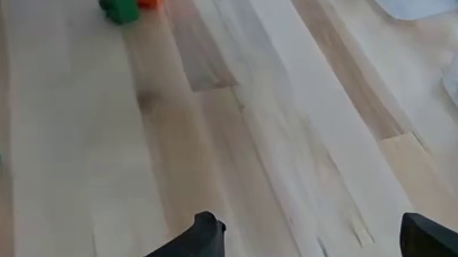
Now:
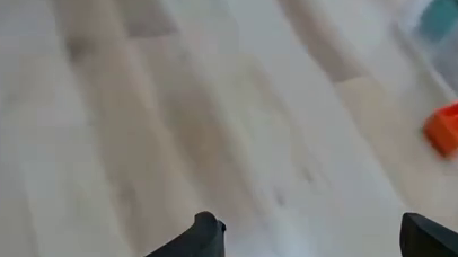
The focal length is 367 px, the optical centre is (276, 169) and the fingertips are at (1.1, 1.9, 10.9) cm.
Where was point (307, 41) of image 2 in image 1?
[354, 97]
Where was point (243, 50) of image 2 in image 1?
[294, 103]
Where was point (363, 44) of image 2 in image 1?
[409, 103]
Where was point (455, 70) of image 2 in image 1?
out of view
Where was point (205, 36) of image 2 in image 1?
[261, 90]
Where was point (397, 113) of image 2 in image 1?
[442, 173]
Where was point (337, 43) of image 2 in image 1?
[383, 101]
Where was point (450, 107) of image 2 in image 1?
out of view
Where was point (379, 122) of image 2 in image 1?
[424, 181]
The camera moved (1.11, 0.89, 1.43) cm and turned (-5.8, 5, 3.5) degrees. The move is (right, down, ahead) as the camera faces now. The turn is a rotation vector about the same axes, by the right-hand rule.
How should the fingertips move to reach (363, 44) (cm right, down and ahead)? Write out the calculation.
Match in image 1: (409, 103)
Lens distortion: small
Without the rotation = (409, 103) rotated by (5.8, -5, -3.5) degrees = (371, 59)
Disparity in y = 59 - 44 = 15 px
Pixels from centre = 59 - 169 = -110 px
Depth = (focal length · move down - pixels from centre · move ahead) / disparity = (367 · 0.89 - (-110) · 1.43) / 15 = (326.63 - (-157.3)) / 15 = 483.93 / 15 = 32.3 cm
Right of the camera = (x - centre x) · depth / focal length = (363 - 276) · 32.3 / 367 = 7.7 cm
Down from the camera = (y - centre y) · depth / focal length = (44 - 169) · 32.3 / 367 = -11.0 cm
From the fingertips = (right, down, depth) - fingertips = (7.7, -11.0, 32.3) - (1.1, 1.9, 10.9) = (6.6, -12.9, 21.4) cm
Is that point where the fingertips would close? no
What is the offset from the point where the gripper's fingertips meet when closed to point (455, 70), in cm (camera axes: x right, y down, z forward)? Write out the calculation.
Match in image 1: out of view, so can't triangulate
Estimated depth ≈ 29.8 cm
Right of the camera = (x - centre x) · depth / focal length = (455 - 276) · 29.8 / 367 = 14.5 cm
Down from the camera = (y - centre y) · depth / focal length = (70 - 169) · 29.8 / 367 = -8.0 cm
From the fingertips = (right, down, depth) - fingertips = (14.5, -8.0, 29.8) - (1.1, 1.9, 10.9) = (13.4, -9.9, 18.9) cm
Is that point where the fingertips would close? no
